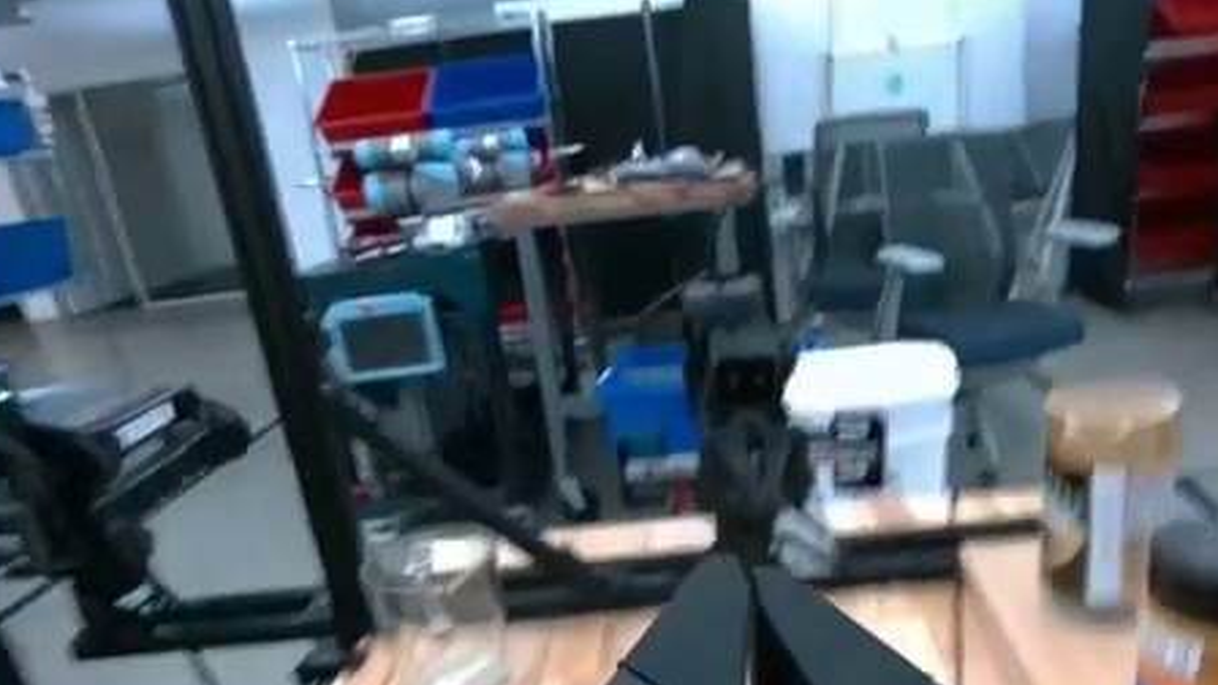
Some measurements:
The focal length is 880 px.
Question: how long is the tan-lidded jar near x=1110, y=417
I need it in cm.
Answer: 11.3

